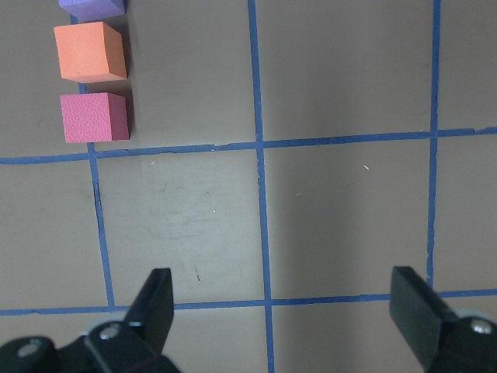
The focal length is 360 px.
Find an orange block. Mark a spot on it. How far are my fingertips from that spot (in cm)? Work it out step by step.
Where the fingertips would meet: pixel (281, 273), depth ≈ 15.9 cm
Orange block: pixel (88, 47), depth ≈ 43.5 cm
Ahead = object depth - fingertip depth = 43.5 - 15.9 = 27.6 cm
Right of the fingertips ≈ -21.1 cm
Down from the fingertips ≈ -20.5 cm
Straight-line distance = √(ahead² + right² + down²) = √(27.6² + (-21.1)² + (-20.5)²) = 40.3 cm
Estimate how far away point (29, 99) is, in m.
0.51
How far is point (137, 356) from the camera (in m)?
0.09
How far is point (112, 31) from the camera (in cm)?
45.9
